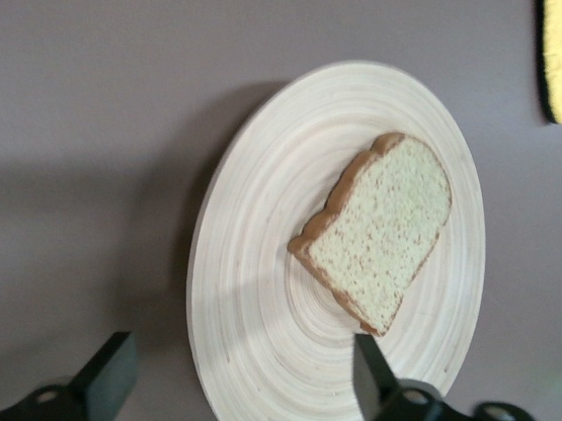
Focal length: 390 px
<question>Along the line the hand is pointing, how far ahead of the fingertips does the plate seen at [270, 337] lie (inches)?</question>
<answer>3.9 inches</answer>
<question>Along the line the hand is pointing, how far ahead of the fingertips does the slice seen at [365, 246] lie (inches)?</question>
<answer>5.3 inches</answer>
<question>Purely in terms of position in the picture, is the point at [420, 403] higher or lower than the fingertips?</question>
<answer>lower</answer>
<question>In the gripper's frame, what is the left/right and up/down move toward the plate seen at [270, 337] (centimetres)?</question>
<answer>right: 1.2 centimetres; down: 3.2 centimetres</answer>
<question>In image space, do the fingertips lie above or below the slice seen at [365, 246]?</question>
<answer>below</answer>
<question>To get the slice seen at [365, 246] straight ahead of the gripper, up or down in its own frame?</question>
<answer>up</answer>
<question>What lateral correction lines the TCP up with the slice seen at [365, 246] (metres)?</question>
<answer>right: 0.083 metres</answer>
